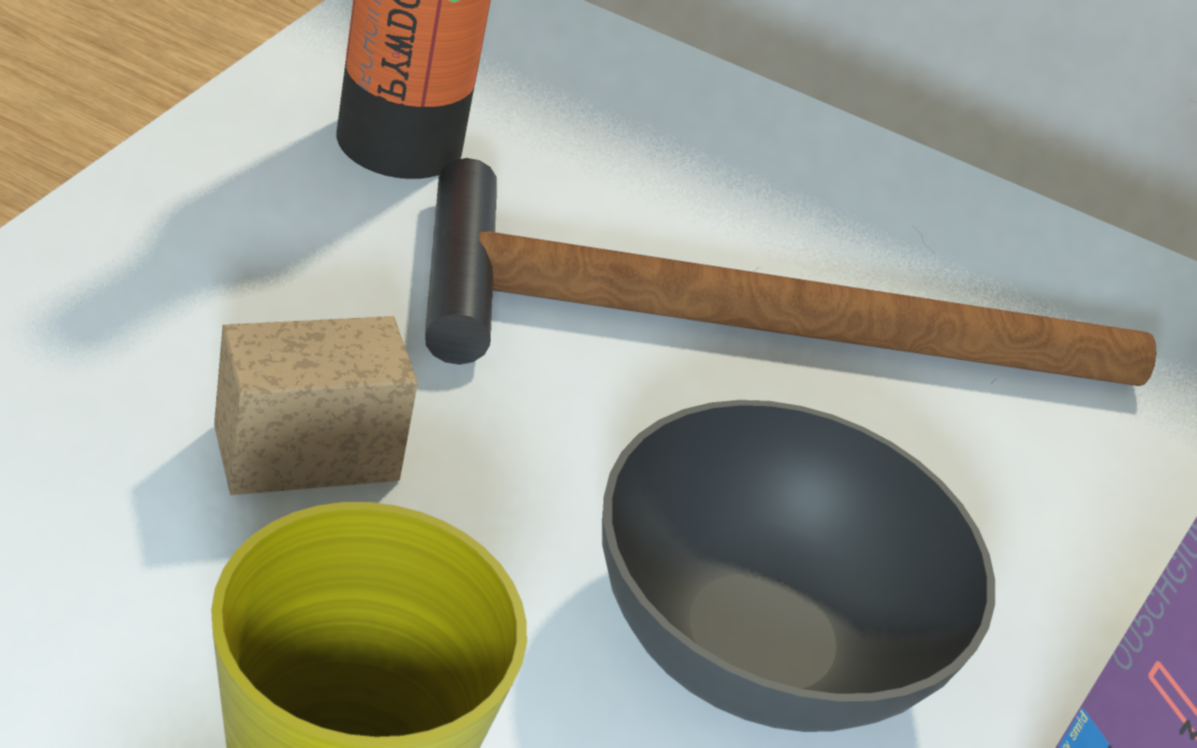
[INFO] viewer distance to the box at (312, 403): 24.7 inches
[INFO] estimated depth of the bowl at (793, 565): 26.5 inches
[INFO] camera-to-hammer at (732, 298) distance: 30.1 inches
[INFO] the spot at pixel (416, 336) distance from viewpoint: 28.9 inches
